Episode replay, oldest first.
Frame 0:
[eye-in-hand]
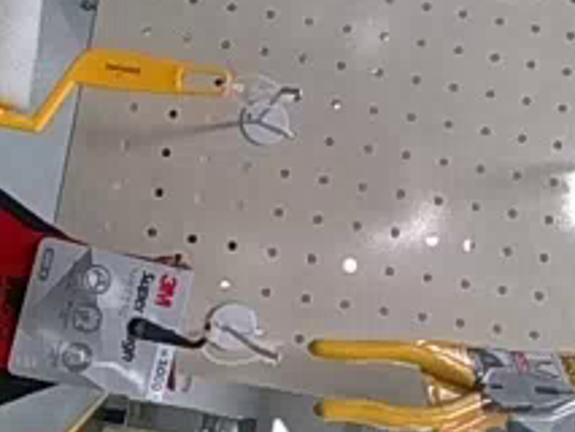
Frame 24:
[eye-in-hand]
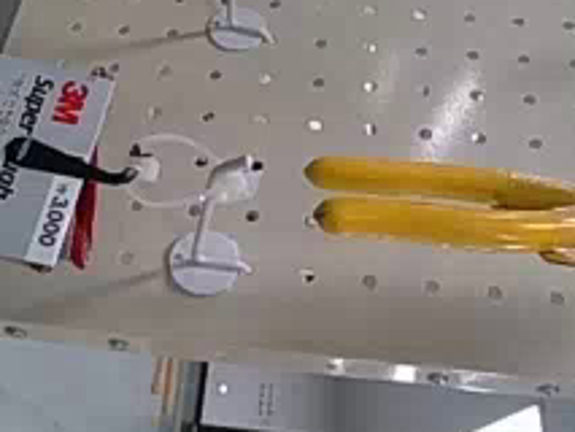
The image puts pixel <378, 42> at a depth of 348 millimeters.
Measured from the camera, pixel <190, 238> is 277 millimeters away.
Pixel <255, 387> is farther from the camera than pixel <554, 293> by 2439 millimeters.
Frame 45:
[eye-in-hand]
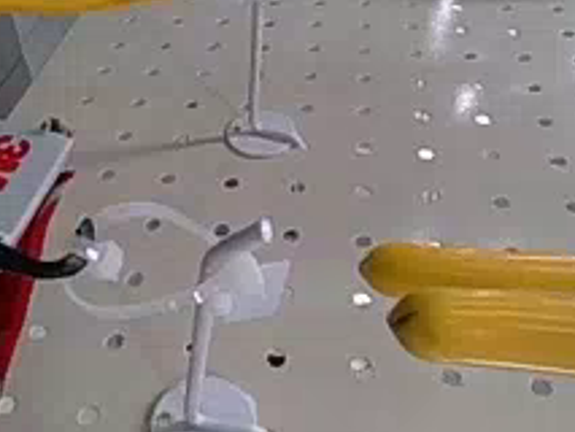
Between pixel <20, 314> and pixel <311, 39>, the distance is 269 millimeters.
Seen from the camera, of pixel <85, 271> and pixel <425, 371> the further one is pixel <425, 371>.
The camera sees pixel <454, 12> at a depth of 375 millimeters.
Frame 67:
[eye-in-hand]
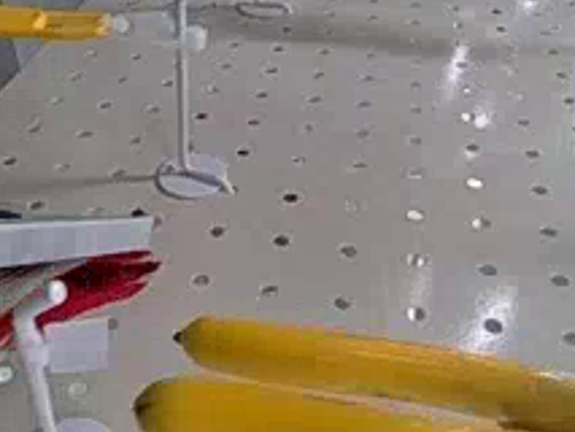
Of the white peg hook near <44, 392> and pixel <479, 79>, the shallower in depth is the white peg hook near <44, 392>.
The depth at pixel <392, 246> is 258 millimeters.
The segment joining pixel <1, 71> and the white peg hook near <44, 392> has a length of 777 millimeters.
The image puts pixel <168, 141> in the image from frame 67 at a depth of 306 millimeters.
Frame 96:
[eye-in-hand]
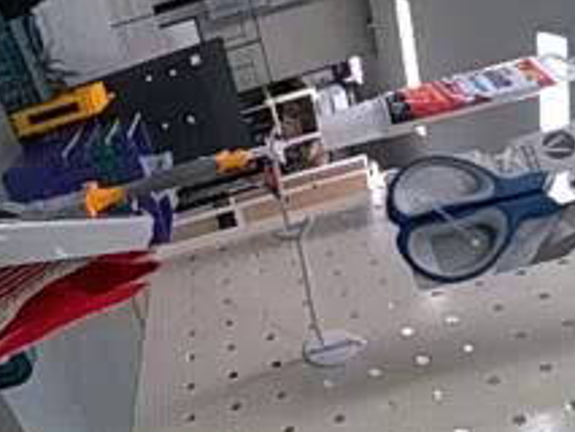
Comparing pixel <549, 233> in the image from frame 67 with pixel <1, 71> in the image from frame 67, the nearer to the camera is pixel <549, 233> in the image from frame 67.
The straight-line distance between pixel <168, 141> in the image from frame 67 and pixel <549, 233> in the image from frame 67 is 188 millimeters.
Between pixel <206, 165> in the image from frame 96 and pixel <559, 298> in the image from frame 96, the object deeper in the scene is pixel <206, 165> in the image from frame 96.
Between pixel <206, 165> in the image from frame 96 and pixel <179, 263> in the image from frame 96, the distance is 96 millimeters.
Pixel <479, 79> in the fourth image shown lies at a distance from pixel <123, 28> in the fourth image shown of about 226 millimeters.
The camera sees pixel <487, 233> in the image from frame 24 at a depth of 176 millimeters.
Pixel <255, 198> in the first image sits 422 millimeters from the camera.
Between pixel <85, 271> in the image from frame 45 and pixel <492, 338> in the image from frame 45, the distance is 80 millimeters.
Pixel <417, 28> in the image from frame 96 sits 4707 millimeters from the camera.
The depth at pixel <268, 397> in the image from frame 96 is 353 millimeters.
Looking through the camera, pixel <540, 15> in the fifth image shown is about 3216 millimeters away.
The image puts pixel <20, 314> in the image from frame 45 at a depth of 125 millimeters.
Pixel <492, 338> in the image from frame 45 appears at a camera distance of 88 millimeters.
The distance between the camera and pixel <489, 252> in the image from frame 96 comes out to 324 millimeters.
